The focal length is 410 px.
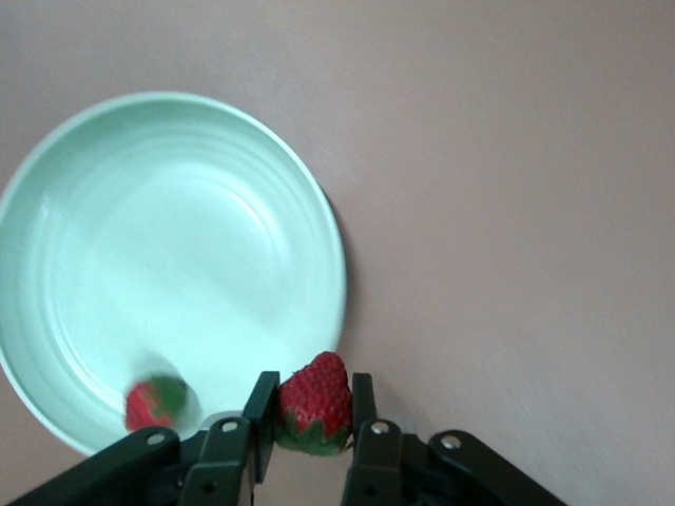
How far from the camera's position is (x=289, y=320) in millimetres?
225

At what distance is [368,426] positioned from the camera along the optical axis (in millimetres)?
118

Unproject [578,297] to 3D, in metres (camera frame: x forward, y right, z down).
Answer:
(0.217, 0.127, 0.022)

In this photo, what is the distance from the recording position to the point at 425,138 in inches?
8.91

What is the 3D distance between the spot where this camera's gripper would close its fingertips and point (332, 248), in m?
0.08

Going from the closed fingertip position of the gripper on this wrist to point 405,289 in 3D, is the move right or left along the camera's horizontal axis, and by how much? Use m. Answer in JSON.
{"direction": "right", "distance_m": 0.046}

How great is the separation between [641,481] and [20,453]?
35.5 cm

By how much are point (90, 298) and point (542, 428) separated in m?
0.27

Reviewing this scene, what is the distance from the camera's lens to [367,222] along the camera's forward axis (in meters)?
0.23

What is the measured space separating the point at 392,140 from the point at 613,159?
118 millimetres

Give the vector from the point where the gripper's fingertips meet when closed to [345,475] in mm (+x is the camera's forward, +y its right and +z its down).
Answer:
(64, 13, 60)

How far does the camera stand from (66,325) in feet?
0.78

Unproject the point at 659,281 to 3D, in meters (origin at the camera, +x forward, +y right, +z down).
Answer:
(0.213, 0.168, 0.013)

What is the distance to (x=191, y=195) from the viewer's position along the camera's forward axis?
9.18 inches

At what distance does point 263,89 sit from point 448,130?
10.9 cm

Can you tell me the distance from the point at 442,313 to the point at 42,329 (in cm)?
22.9

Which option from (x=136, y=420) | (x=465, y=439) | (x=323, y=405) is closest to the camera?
(x=465, y=439)

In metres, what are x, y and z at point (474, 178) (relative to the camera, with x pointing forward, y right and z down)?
(0.223, 0.073, -0.043)

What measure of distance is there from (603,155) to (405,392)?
0.547 ft

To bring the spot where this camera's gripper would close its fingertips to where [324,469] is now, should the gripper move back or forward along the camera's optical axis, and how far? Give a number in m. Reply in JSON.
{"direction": "forward", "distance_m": 0.065}

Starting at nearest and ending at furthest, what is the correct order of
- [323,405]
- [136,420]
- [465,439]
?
[465,439] < [323,405] < [136,420]

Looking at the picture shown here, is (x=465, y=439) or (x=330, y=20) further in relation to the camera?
(x=330, y=20)

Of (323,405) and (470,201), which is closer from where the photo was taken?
(323,405)

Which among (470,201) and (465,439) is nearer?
(465,439)

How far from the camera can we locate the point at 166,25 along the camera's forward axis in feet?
0.80

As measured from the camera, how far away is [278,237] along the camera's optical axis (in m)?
0.23

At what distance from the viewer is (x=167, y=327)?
0.768 ft
